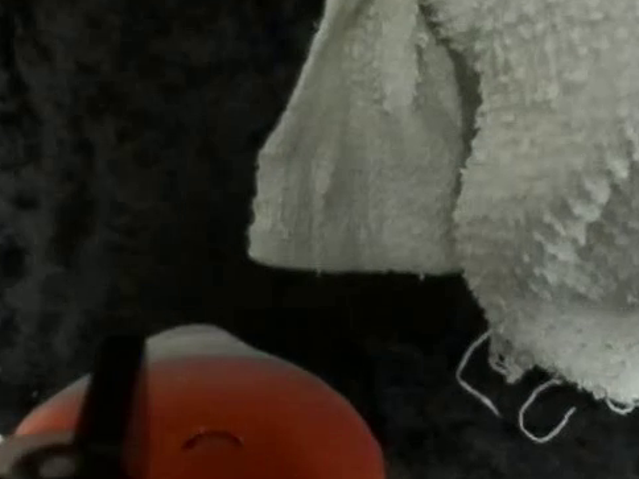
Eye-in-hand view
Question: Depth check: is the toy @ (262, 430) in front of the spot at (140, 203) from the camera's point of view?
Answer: Yes.

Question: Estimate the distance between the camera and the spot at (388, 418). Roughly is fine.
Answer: The spot at (388, 418) sits about 24 cm away.

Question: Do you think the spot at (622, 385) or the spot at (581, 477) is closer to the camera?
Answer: Closer: the spot at (622, 385)

